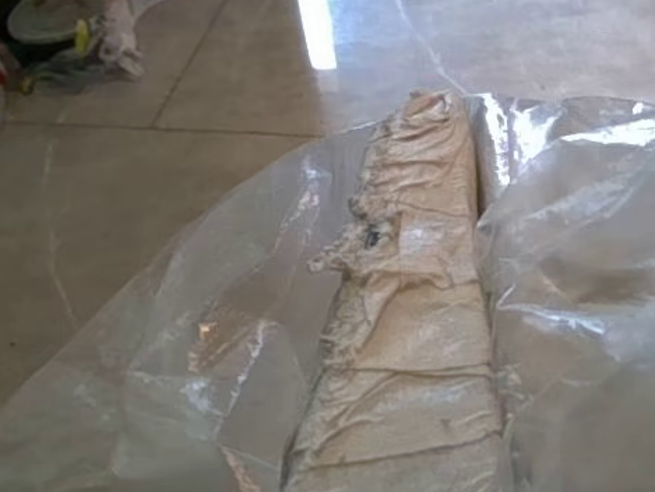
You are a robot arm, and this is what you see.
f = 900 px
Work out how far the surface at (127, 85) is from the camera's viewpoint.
1.33 meters
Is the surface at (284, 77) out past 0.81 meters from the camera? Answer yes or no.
yes
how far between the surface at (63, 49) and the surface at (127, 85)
0.10 meters
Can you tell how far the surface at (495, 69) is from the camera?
1.24 meters
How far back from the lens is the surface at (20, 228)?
1.15 meters
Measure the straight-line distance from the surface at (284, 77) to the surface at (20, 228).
0.41 meters
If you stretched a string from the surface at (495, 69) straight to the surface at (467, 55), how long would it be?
0.06 meters
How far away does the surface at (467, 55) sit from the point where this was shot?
1.28 meters
